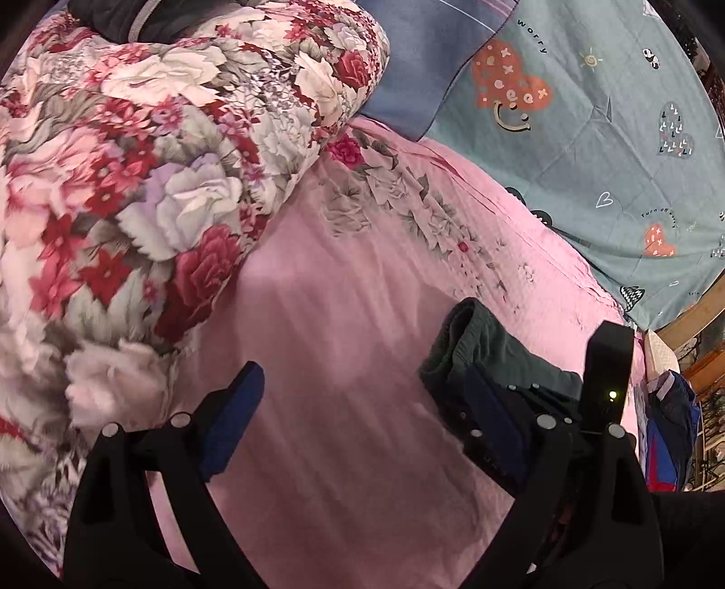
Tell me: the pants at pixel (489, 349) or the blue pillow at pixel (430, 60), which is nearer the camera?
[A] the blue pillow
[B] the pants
B
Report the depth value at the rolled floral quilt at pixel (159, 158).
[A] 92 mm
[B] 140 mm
A
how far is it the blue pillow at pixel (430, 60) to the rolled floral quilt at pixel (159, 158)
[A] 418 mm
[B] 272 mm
A
